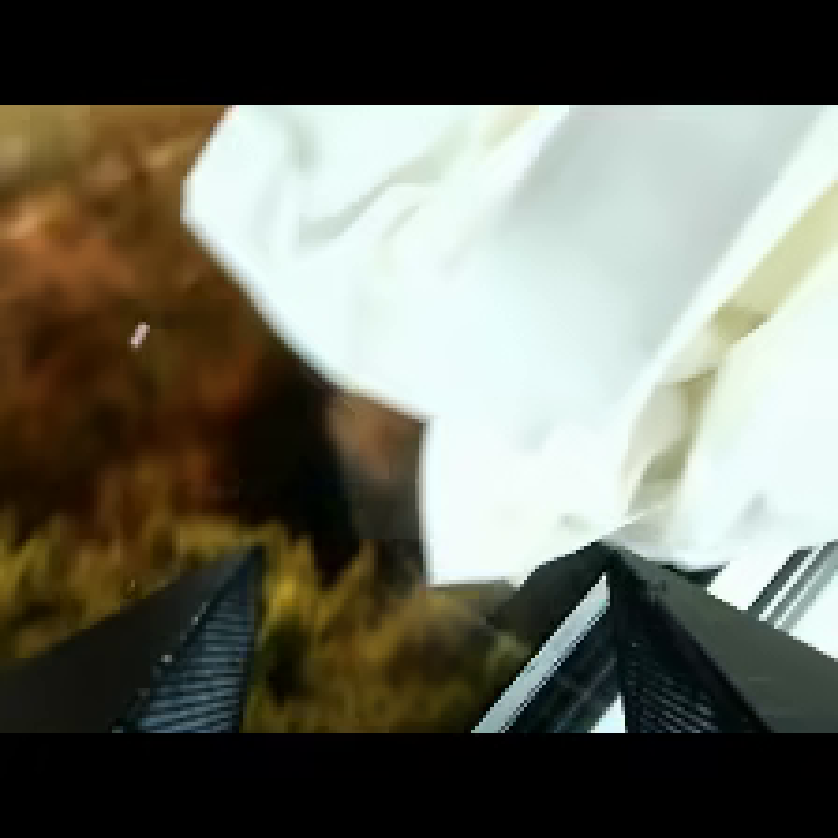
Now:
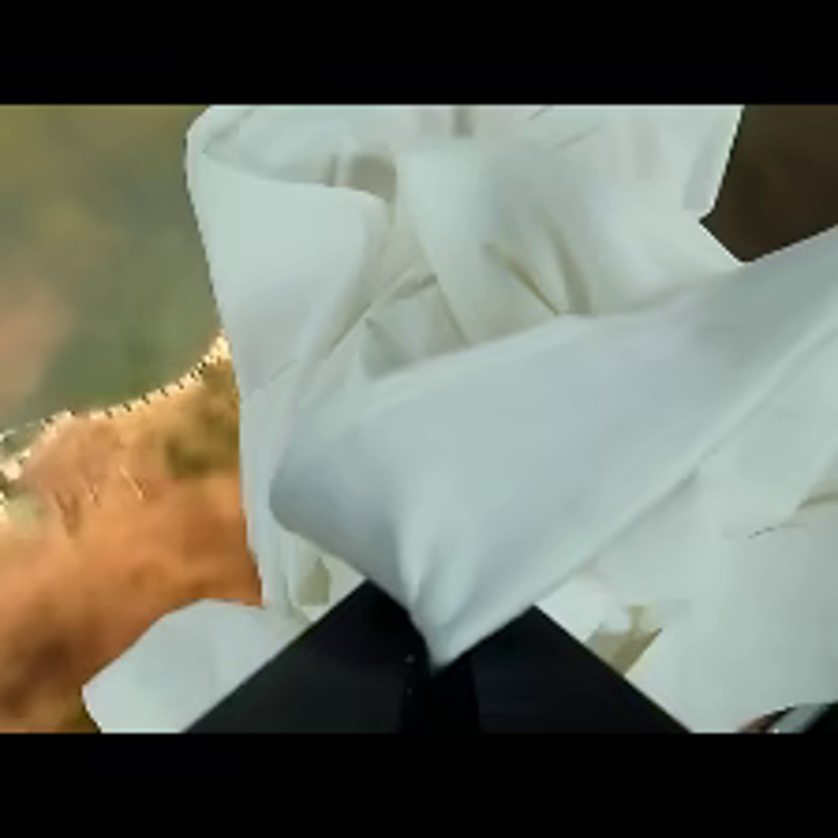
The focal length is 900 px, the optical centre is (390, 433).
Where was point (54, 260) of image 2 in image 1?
out of view
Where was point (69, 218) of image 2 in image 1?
out of view
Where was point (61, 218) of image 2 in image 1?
out of view
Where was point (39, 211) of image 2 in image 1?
out of view
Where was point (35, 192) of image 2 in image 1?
out of view
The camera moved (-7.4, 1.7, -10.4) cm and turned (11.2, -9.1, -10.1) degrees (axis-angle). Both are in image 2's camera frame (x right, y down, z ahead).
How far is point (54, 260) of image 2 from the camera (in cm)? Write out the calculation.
In image 1: out of view, so can't triangulate
Depth ≈ 44.2 cm
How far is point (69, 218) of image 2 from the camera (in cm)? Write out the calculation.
In image 1: out of view, so can't triangulate
Depth ≈ 44.5 cm
